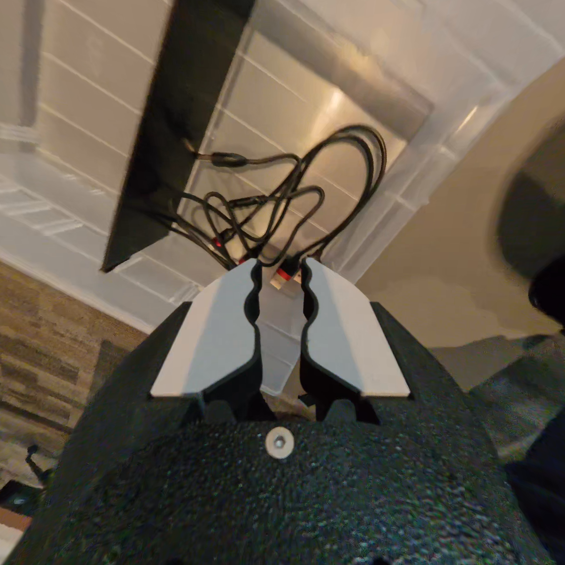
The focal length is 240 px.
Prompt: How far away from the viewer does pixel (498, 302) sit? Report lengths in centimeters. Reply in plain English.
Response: From where the picture was taken, pixel (498, 302) is about 21.5 cm away.

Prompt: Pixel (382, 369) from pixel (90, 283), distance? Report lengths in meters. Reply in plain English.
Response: Measured point to point, pixel (382, 369) and pixel (90, 283) are 0.163 m apart.

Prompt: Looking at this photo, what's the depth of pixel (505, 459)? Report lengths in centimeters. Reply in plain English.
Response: The estimated depth of pixel (505, 459) from the camera is 141.9 cm.

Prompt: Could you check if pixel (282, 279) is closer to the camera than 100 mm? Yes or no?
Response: no

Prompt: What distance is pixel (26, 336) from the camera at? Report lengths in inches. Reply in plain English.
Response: The distance from the camera to pixel (26, 336) is 56.9 in.

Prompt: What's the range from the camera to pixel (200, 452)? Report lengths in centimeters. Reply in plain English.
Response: Pixel (200, 452) has a depth from the camera of 4.7 cm.

